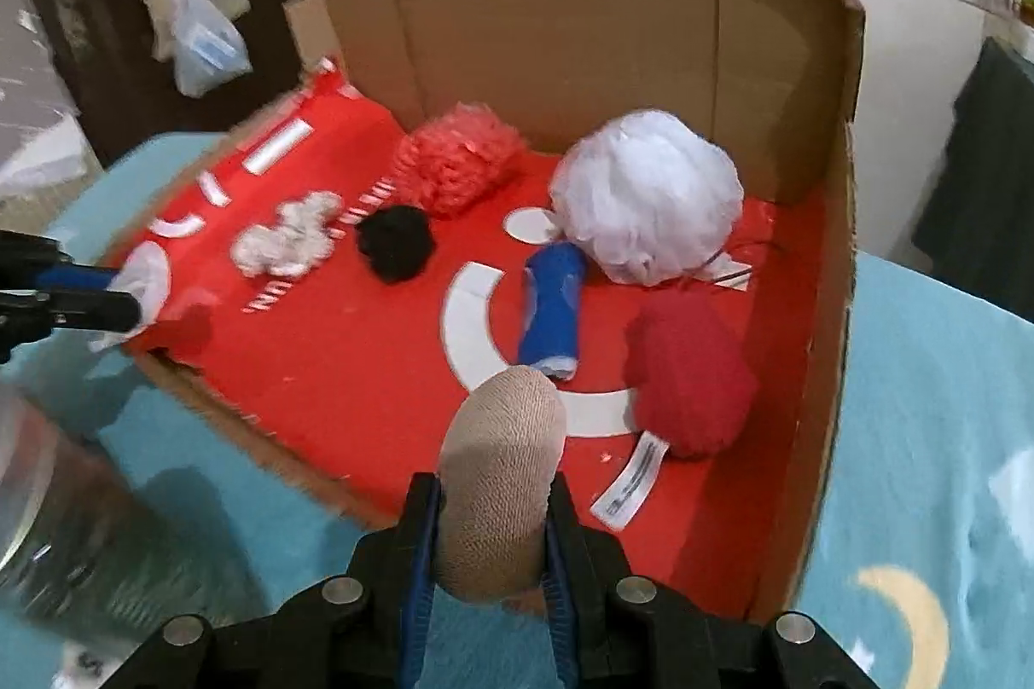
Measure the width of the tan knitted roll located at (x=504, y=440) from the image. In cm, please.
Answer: 2.3 centimeters
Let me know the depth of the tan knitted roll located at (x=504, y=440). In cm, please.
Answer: 10.5 centimeters
